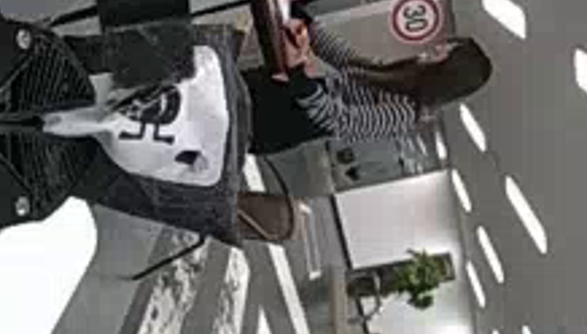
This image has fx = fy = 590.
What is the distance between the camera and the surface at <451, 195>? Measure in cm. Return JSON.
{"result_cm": 769.3}
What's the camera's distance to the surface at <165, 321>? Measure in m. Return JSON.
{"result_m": 2.910}
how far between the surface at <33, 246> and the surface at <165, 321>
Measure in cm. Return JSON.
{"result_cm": 234.8}
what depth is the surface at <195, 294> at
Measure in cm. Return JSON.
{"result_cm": 340.4}
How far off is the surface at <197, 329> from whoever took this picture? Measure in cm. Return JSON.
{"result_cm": 330.9}
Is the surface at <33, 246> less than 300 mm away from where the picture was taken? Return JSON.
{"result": false}
